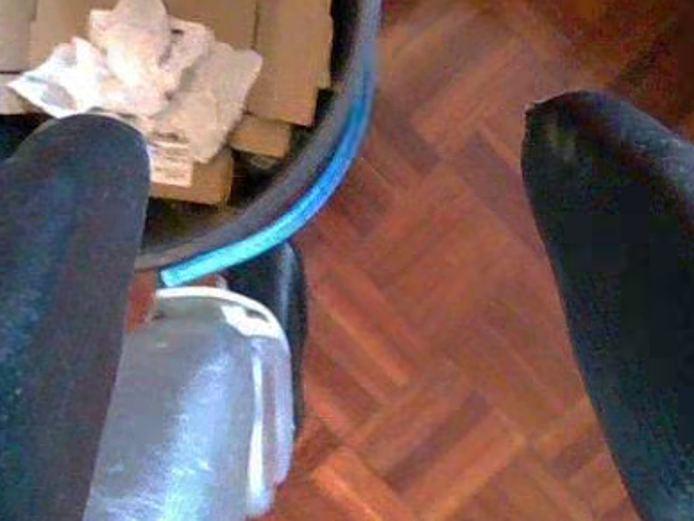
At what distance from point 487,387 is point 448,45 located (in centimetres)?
29.1

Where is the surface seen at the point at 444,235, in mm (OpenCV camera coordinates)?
(83, -22, 622)

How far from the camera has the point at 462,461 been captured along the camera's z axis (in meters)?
0.643

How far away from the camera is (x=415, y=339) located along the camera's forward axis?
0.631 meters

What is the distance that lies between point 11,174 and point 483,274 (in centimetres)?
57.4

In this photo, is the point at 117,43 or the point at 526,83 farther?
the point at 526,83

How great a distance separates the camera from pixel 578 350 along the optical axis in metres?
0.083

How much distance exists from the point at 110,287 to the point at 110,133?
0.067 feet

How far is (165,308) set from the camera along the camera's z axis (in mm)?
299

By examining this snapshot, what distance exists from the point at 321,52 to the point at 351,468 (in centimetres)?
37.1

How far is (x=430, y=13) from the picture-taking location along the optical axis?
57.7 centimetres

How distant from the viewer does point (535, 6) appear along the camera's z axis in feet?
1.892

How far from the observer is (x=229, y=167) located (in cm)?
45.8

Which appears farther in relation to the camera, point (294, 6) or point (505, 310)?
point (505, 310)

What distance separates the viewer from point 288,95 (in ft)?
1.451

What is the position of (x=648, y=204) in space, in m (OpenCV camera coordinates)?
(0.029, -0.005, 0.069)

